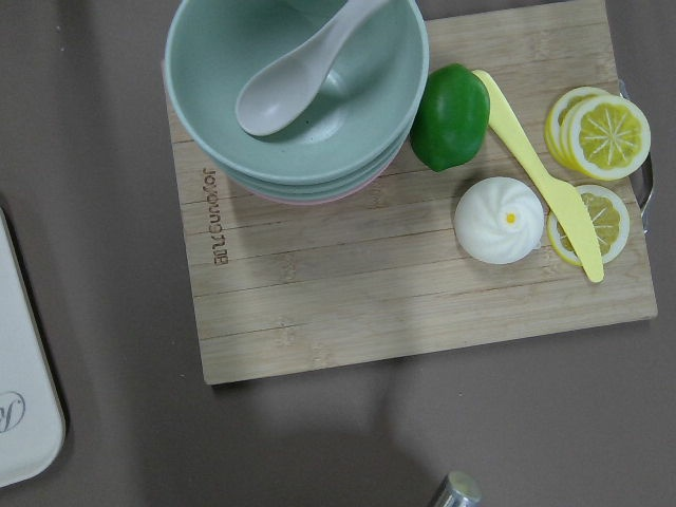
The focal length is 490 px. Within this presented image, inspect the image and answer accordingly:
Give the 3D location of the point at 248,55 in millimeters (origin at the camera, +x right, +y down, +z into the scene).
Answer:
(-54, -117, 291)

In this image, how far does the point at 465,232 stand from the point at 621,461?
0.204m

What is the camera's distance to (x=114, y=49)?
0.363 m

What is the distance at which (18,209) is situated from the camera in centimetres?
35.9

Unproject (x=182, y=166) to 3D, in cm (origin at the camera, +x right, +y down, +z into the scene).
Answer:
(-11.2, -6.1, 34.9)

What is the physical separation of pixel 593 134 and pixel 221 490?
1.187 feet

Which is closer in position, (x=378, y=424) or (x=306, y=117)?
(x=306, y=117)

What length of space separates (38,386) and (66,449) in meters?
0.050

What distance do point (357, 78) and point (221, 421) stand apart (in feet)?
0.834

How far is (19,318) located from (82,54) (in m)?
0.200

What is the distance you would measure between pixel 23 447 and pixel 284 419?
191mm

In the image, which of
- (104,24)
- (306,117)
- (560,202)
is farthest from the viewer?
(104,24)

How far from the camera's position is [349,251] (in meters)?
0.348

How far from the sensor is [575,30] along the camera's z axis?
1.162 ft

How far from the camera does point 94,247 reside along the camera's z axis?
0.358m

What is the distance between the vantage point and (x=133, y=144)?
14.17 inches

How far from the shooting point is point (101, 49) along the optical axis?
0.363 metres

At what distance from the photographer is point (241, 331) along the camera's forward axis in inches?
13.63

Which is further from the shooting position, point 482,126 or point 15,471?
point 15,471

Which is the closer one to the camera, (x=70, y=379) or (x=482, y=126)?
(x=482, y=126)

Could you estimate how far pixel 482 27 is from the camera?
355 millimetres

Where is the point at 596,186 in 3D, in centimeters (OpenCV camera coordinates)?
(17.9, -4.6, 34.1)

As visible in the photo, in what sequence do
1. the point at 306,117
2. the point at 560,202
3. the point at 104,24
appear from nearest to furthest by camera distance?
the point at 306,117
the point at 560,202
the point at 104,24
